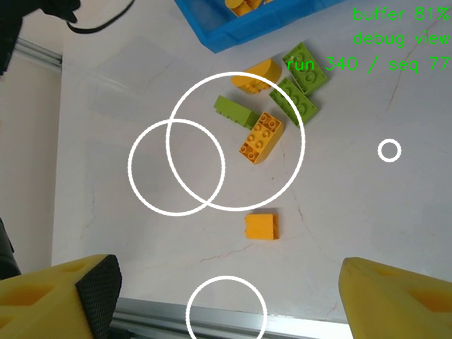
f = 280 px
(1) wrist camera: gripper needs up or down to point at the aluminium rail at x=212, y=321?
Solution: down
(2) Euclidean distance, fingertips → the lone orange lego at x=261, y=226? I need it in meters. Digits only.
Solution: 0.256
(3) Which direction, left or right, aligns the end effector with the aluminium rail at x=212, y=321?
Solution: left
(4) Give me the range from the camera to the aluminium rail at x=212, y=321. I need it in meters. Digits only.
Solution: 0.391
